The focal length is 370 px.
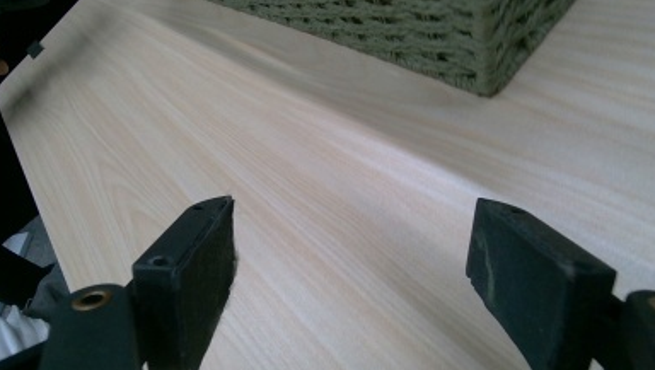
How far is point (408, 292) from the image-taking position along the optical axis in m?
0.16

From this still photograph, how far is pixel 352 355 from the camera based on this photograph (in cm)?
15.5

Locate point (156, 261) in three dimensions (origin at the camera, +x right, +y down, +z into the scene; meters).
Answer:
(-0.031, 0.014, 0.066)

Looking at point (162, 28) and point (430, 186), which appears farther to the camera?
point (162, 28)

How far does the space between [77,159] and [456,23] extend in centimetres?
33.5

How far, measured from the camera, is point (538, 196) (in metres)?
0.15

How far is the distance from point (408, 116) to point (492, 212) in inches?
4.56

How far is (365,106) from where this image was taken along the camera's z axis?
0.701 ft

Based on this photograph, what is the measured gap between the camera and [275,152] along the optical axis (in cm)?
22.8

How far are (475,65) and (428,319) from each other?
0.372 ft

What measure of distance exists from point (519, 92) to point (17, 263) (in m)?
0.63

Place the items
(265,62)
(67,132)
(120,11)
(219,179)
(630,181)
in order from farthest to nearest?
(120,11) > (67,132) > (265,62) > (219,179) > (630,181)

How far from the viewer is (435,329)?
14.7 centimetres

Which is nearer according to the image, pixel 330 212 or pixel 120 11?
pixel 330 212

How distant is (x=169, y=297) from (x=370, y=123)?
16.1cm

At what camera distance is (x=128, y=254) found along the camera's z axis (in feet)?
0.80

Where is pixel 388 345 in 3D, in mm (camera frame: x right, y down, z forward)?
(25, 66, 151)

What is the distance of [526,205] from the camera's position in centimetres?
15.4

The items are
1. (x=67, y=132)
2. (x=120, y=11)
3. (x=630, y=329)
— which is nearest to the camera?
(x=630, y=329)

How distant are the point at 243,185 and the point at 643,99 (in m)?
0.20

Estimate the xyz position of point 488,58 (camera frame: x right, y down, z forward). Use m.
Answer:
(0.070, -0.055, 0.163)

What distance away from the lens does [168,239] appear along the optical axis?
74mm

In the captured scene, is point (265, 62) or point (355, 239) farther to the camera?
point (265, 62)
